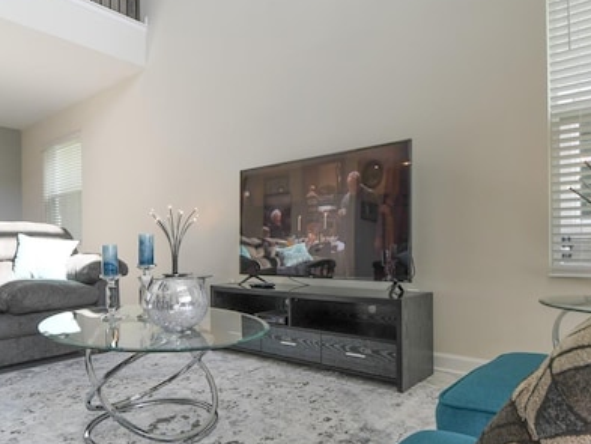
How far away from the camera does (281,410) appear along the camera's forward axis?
209cm

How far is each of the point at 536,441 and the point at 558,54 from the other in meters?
2.48

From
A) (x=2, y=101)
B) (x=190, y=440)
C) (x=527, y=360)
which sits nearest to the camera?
(x=527, y=360)

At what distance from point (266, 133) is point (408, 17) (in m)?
1.33

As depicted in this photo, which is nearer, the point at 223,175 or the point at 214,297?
the point at 214,297

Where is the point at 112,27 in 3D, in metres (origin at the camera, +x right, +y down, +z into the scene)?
(-1.75, -1.86, 4.40)

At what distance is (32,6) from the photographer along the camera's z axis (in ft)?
12.3

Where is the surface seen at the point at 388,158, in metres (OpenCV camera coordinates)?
(0.53, -0.36, 2.53)

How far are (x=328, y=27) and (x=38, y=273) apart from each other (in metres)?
2.79

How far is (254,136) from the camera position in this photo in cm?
365

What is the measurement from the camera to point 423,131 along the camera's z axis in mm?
2739

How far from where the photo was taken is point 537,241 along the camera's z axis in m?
2.32

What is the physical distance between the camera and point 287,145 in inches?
134

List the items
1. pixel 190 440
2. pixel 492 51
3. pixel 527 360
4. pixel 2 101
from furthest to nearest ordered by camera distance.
1. pixel 2 101
2. pixel 492 51
3. pixel 190 440
4. pixel 527 360

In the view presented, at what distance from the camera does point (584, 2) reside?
2.23m

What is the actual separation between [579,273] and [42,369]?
310 centimetres

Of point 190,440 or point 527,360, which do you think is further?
point 190,440

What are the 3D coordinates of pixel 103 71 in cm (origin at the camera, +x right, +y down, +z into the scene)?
(-196, -154, 470)

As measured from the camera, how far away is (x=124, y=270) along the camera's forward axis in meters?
3.06

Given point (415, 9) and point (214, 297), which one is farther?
point (214, 297)

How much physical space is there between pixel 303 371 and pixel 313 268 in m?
0.63

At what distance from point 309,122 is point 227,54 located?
1158 millimetres

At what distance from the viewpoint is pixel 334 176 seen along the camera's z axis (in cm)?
278
